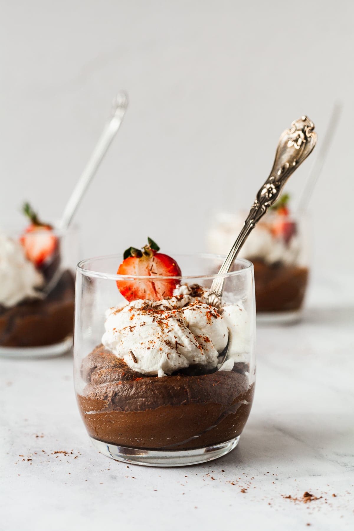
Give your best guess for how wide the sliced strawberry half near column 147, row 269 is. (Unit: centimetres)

2.8 cm wide.

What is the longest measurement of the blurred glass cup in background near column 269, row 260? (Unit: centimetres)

8.4 cm, roughly.

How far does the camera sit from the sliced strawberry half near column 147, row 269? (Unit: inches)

Around 16.3 in.

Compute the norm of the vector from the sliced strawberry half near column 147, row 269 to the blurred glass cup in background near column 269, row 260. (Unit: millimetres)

Straight line: 237 mm.

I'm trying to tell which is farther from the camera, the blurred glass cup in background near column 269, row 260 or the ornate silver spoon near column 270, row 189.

Farther: the blurred glass cup in background

